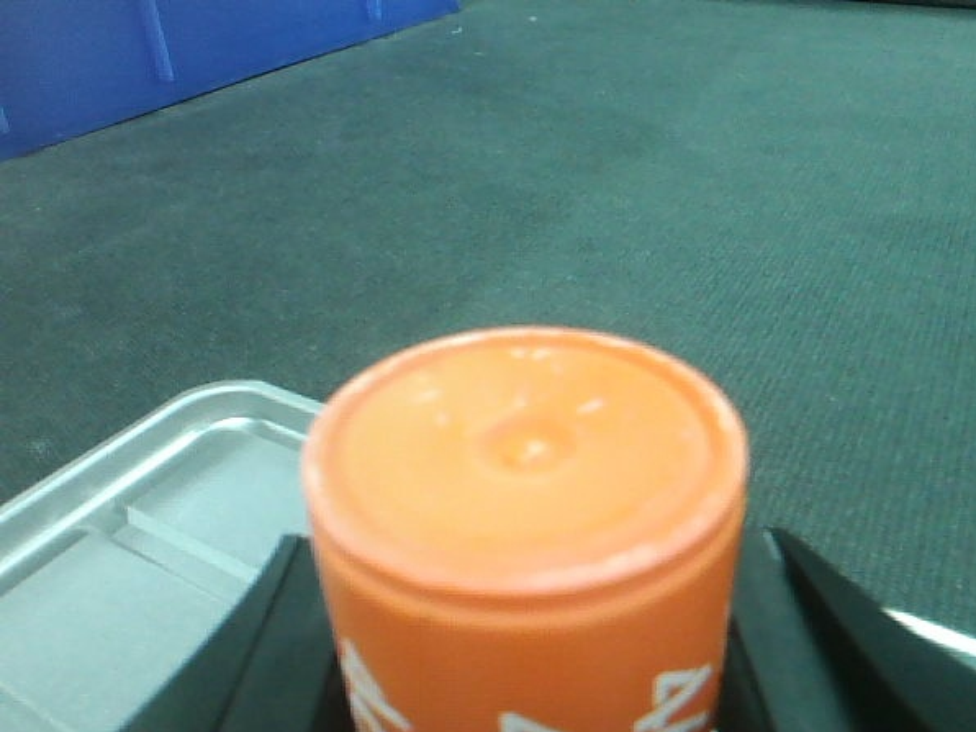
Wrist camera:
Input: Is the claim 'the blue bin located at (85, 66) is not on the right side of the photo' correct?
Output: Yes.
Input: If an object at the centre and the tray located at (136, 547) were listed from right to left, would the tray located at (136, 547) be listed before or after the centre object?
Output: After.
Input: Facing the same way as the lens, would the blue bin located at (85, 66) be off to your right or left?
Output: Left.
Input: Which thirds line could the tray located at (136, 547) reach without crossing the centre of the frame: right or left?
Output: Left.
